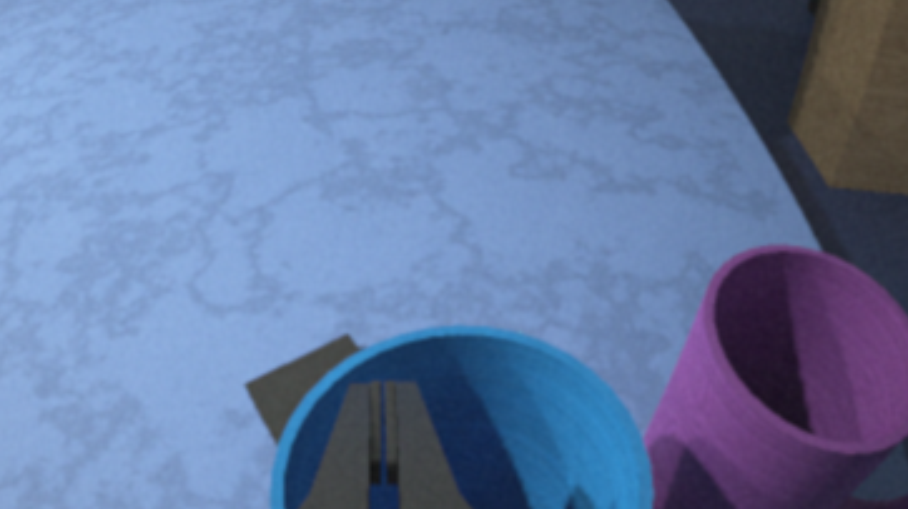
Q1. In the gripper's own frame, what is the left/right and up/down move toward the mug at column 811, row 377? Roughly is fine.
A1. In the wrist camera view, aligning the jaws with the mug at column 811, row 377 takes a move of 16 centimeters to the right and 3 centimeters down.

Q2. aim check on the cup at column 502, row 455, tolerance 3 centimeters
True or false?
A2. False.

Q3. How far would my fingertips travel in a straight line to get to the spot at pixel column 445, row 294? Roughly is fine.
A3. The distance separating the spot at pixel column 445, row 294 from the fingertips is 17 centimeters.

